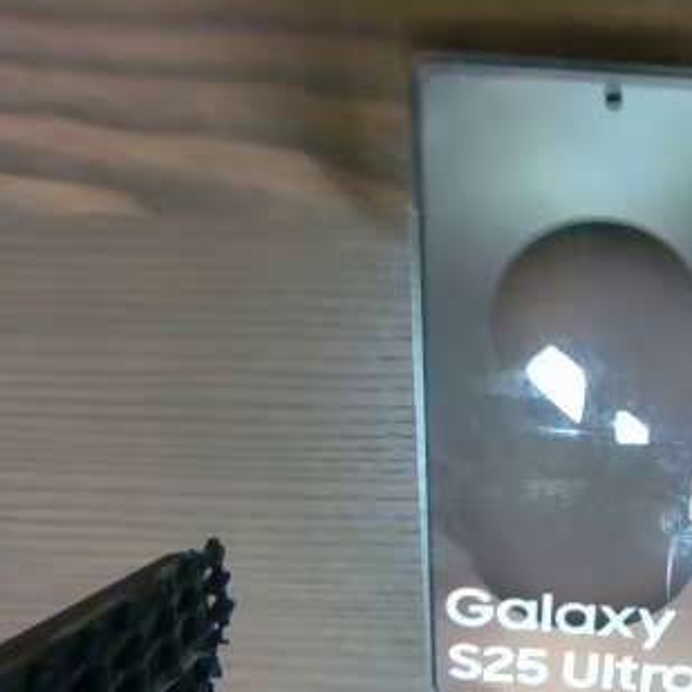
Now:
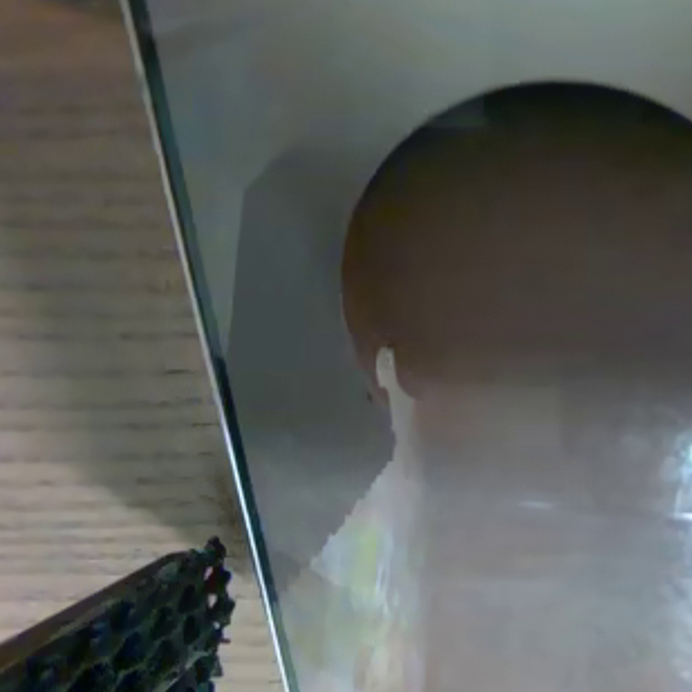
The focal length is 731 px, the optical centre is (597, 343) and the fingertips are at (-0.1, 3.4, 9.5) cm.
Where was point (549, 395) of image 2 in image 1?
[582, 374]
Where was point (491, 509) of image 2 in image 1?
[548, 441]
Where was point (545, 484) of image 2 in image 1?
[583, 422]
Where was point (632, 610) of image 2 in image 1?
[629, 500]
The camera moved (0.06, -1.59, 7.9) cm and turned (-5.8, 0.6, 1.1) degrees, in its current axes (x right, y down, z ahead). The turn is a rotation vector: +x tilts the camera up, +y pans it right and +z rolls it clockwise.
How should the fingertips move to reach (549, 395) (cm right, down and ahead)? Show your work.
Same point in image 1: (582, 374)
Lens distortion: small
Corrected for the turn = (582, 374) rotated by (5.8, -0.6, -1.1) degrees = (574, 300)
Shift in y = 300 - 395 = -95 px
Pixels from centre = 300 - 343 = -43 px
Depth = (focal length * move down - pixels from centre * move ahead) / shift = (731 * (-1.59) - (-43) * 7.9) / (-95) = (-1162.29 - (-339.7)) / (-95) = -822.59 / (-95) = 8.7 cm
Right of the camera = (x - centre x) * depth / focal length = (549 - 597) * 8.7 / 731 = -0.6 cm
Down from the camera = (y - centre y) * depth / focal length = (395 - 343) * 8.7 / 731 = 0.6 cm
Offset = (right, down, depth) - fingertips = (-0.6, 0.6, 8.7) - (-0.1, 3.4, 9.5) = (-0.5, -2.8, -0.8) cm
Between the fingers? no
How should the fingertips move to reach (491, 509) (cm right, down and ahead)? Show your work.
Same point in image 1: (548, 441)
Lens distortion: small
Corrected for the turn = (548, 441) rotated by (5.8, -0.6, -1.1) degrees = (542, 367)
Shift in y = 367 - 509 = -142 px
Pixels from centre = 367 - 343 = 24 px
Depth = (focal length * move down - pixels from centre * move ahead) / shift = (731 * (-1.59) - 24 * 7.9) / (-142) = (-1162.29 - 189.6) / (-142) = -1351.89 / (-142) = 9.5 cm
Right of the camera = (x - centre x) * depth / focal length = (491 - 597) * 9.5 / 731 = -1.4 cm
Down from the camera = (y - centre y) * depth / focal length = (509 - 343) * 9.5 / 731 = 2.2 cm
Offset = (right, down, depth) - fingertips = (-1.4, 2.2, 9.5) - (-0.1, 3.4, 9.5) = (-1.3, -1.2, 0.0) cm
Between the fingers? maybe
